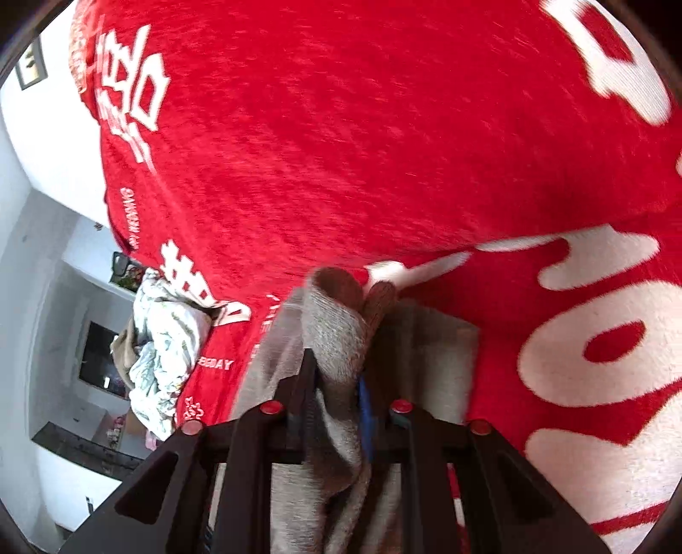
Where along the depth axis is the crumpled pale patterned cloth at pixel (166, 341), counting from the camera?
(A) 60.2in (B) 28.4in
B
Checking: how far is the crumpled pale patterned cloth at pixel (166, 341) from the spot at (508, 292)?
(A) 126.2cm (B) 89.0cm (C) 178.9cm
B
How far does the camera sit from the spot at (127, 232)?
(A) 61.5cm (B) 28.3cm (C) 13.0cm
A
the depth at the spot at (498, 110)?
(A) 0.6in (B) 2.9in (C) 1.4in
B
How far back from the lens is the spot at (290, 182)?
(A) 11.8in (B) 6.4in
B
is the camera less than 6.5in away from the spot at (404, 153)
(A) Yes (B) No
A
